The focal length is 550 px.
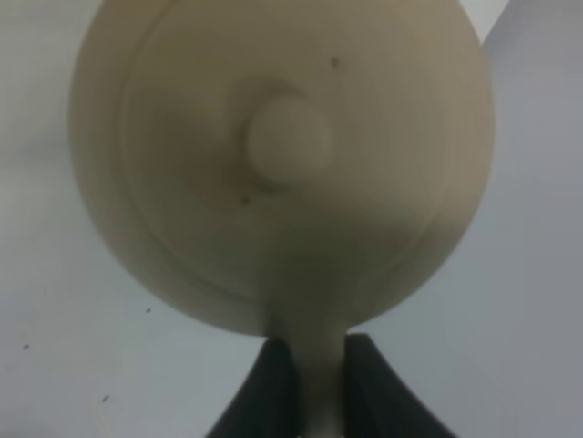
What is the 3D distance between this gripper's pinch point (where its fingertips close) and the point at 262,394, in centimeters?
3.0

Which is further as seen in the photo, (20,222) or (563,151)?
(563,151)

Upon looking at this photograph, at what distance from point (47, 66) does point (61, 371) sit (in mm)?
171

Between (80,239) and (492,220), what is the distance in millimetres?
333

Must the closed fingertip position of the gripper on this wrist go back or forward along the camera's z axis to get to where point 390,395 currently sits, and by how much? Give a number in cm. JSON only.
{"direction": "back", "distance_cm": 3.0}

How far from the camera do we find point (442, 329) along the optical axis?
1.529 ft

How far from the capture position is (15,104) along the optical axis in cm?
17.8

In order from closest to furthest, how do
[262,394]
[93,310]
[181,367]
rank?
[262,394]
[93,310]
[181,367]

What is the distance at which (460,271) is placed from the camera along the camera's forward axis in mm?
460

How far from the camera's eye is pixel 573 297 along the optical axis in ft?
1.459

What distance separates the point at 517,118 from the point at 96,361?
1.160 ft

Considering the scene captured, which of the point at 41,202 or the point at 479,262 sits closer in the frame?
the point at 41,202

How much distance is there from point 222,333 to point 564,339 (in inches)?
10.81

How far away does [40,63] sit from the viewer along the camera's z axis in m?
0.176

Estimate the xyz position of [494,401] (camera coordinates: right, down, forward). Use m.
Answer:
(0.168, 0.147, 0.455)

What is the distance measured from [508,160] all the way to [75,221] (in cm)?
34.4

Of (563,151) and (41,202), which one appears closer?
(41,202)

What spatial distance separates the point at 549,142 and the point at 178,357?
323 millimetres

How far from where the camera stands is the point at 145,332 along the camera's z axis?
1.048ft

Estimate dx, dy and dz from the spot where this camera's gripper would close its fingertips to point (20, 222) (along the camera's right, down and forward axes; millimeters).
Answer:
(-106, -31, 89)

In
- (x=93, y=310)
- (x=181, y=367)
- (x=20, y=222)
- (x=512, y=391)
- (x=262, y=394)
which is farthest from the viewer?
(x=512, y=391)

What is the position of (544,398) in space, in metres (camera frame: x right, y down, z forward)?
(0.207, 0.143, 0.451)

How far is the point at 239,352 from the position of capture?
17.06 inches

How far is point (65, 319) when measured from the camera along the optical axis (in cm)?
26.2

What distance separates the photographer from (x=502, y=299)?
1.477 feet

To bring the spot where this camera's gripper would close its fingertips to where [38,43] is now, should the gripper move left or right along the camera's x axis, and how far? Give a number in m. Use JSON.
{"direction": "left", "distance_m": 0.082}

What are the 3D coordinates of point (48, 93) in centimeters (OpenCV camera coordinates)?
(-8.0, -4.3, 18.4)
